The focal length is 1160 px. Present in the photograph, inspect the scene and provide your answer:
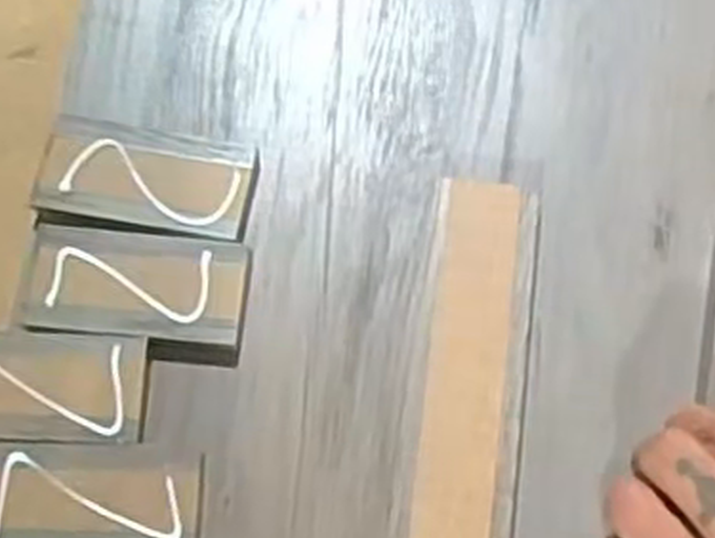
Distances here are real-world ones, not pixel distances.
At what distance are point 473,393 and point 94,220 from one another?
15.8 cm

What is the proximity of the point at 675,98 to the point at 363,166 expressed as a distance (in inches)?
5.08

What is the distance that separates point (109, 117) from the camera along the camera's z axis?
0.46 metres

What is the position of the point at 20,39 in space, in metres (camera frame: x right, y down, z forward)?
(-0.139, -0.095, 0.490)

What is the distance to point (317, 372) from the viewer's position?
0.43 meters

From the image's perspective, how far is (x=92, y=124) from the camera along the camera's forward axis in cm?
46.0

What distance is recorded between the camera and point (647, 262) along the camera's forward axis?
1.448ft

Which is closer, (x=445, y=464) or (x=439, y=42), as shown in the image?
(x=445, y=464)

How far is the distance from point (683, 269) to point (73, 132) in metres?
0.24

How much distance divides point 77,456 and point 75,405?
1.9 cm

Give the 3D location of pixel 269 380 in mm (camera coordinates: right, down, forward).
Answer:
(-32, 41, 427)

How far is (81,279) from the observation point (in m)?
0.43

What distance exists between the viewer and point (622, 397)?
42.1 centimetres

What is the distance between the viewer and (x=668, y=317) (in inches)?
17.05

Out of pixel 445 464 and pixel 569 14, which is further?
pixel 569 14

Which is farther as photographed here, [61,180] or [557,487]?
[61,180]

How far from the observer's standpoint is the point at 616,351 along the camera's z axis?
42.9 cm

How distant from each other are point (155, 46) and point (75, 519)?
7.65 inches

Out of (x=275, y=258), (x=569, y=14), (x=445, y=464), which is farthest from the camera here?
(x=569, y=14)

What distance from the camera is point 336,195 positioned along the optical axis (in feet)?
1.49

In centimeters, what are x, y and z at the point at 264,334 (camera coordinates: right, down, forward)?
(-3.5, 2.4, 43.1)

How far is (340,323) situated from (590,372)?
0.311 feet

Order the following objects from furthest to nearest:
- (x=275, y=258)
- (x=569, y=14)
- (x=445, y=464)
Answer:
(x=569, y=14) > (x=275, y=258) > (x=445, y=464)
